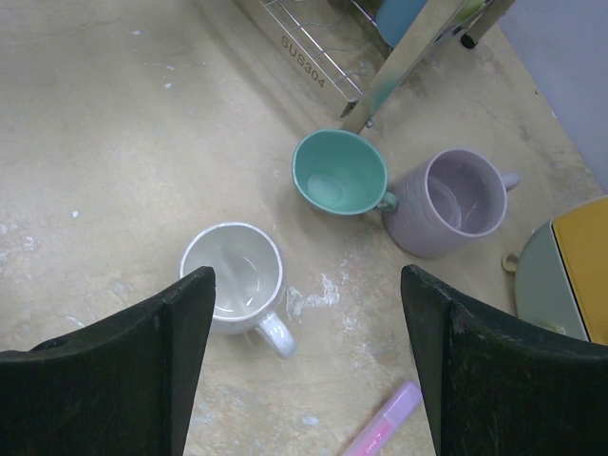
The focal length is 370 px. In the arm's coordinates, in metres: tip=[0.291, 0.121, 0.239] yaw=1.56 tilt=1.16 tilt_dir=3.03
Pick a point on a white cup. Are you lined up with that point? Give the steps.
White cup: pixel (243, 256)
Spot straight below the gripper: (268, 300)
Offset right in the picture ≈ -0.017 m
Offset up in the picture ≈ 0.045 m
Picture right, in the arm's axes = (cos(yaw), sin(yaw)) = (cos(1.56), sin(1.56)) = (0.011, 1.000)
Picture up, in the arm's axes = (-sin(yaw), cos(yaw)) = (-1.000, 0.011)
Move = offset right × picture right + offset up × picture up = -0.017 × (0.011, 1.000) + 0.045 × (-1.000, 0.011) = (-0.045, -0.017) m
New position = tip + move = (0.291, 0.121) + (-0.045, -0.017) = (0.246, 0.104) m
Length of the move = √((-0.045)² + (-0.017)²) = 0.048 m
Lined up (within 0.02 m)? 0.048 ≥ 0.02, so no
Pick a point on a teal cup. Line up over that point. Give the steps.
Teal cup: pixel (340, 173)
Spot straight below the gripper: (268, 300)
Offset right in the picture ≈ 0.082 m
Offset up in the picture ≈ 0.141 m
Picture right, in the arm's axes = (cos(yaw), sin(yaw)) = (cos(1.56), sin(1.56)) = (0.011, 1.000)
Picture up, in the arm's axes = (-sin(yaw), cos(yaw)) = (-1.000, 0.011)
Move = offset right × picture right + offset up × picture up = 0.082 × (0.011, 1.000) + 0.141 × (-1.000, 0.011) = (-0.140, 0.084) m
New position = tip + move = (0.291, 0.121) + (-0.140, 0.084) = (0.151, 0.205) m
Length of the move = √((-0.140)² + 0.084²) = 0.163 m
Lined up before the move (within 0.02 m)? 0.163 ≥ 0.02, so no
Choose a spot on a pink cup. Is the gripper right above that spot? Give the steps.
Pink cup: pixel (452, 197)
Spot straight below the gripper: (268, 300)
Offset right in the picture ≈ 0.216 m
Offset up in the picture ≈ 0.123 m
Picture right, in the arm's axes = (cos(yaw), sin(yaw)) = (cos(1.56), sin(1.56)) = (0.011, 1.000)
Picture up, in the arm's axes = (-sin(yaw), cos(yaw)) = (-1.000, 0.011)
Move = offset right × picture right + offset up × picture up = 0.216 × (0.011, 1.000) + 0.123 × (-1.000, 0.011) = (-0.121, 0.217) m
New position = tip + move = (0.291, 0.121) + (-0.121, 0.217) = (0.170, 0.338) m
Length of the move = √((-0.121)² + 0.217²) = 0.248 m
Lined up (within 0.02 m)? 0.248 ≥ 0.02, so no
